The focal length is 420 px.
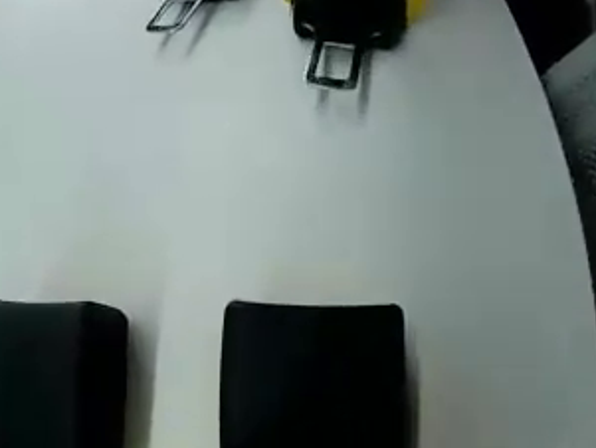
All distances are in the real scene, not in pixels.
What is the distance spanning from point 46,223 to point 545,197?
8.35 inches

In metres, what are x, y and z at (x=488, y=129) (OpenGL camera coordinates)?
(0.083, 0.043, -0.168)

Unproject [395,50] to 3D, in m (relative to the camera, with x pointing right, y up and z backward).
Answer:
(0.047, 0.085, -0.189)

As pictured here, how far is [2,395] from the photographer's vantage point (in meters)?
0.101

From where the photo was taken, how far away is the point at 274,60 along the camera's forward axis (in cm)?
18.8

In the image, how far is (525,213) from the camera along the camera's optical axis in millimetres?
151

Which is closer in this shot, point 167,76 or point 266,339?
point 266,339

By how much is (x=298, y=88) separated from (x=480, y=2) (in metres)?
0.133

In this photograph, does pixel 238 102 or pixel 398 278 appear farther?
pixel 238 102

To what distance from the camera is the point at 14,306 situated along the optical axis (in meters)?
0.112

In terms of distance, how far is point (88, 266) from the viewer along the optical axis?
150 millimetres

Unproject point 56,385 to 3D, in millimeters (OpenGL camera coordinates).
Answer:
(-72, -46, -103)

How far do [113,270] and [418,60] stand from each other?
16.4 cm

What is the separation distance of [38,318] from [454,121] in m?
0.176

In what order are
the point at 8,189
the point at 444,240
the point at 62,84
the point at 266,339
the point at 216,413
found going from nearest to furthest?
the point at 266,339, the point at 216,413, the point at 444,240, the point at 8,189, the point at 62,84

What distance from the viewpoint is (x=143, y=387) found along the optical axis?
0.130 meters

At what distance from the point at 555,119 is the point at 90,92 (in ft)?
0.787

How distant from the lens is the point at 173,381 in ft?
0.429

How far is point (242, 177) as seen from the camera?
0.162 meters

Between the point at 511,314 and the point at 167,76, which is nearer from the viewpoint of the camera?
the point at 511,314

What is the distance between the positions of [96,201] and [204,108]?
2.43 inches

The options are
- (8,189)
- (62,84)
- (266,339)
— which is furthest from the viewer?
(62,84)

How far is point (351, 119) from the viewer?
0.563 feet
